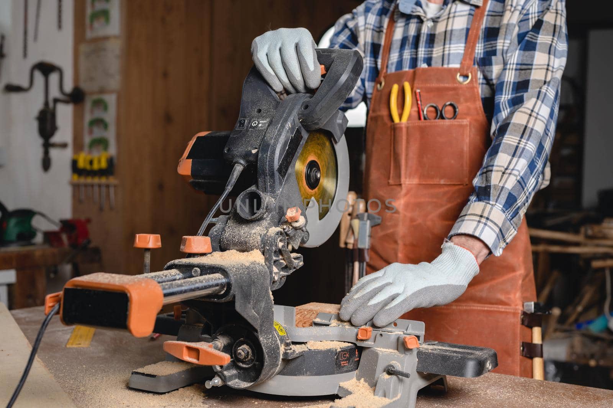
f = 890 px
> Estimate depth: the black power cord @ x=223, y=196.
Roughly 1.24 m from the viewpoint.
> Estimate depth: the gray gripped glove @ x=409, y=287.
Roughly 1.24 m from the viewpoint.
> Estimate depth: the black saw handle grip @ x=331, y=85.
Roughly 1.29 m from the viewpoint.
> Estimate depth: the hanging tool @ x=48, y=108.
Roughly 2.94 m from the viewpoint.
> Estimate depth: point x=394, y=87.
Roughly 1.65 m from the viewpoint.
> Estimate depth: point x=377, y=335.
Roughly 1.18 m from the viewpoint.
> In this picture, how far from the camera is point x=446, y=217?
Approximately 1.61 m.
